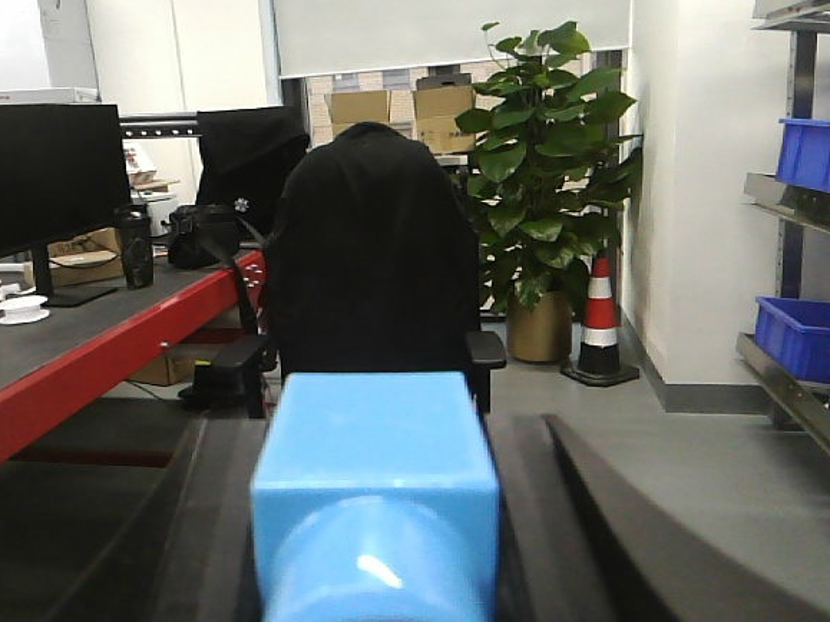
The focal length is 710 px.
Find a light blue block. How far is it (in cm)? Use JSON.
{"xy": [376, 457], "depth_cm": 8.6}
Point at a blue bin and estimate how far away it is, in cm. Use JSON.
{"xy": [790, 331], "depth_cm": 193.5}
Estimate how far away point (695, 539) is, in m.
0.077
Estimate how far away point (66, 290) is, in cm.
176.6
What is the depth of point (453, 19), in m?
3.069
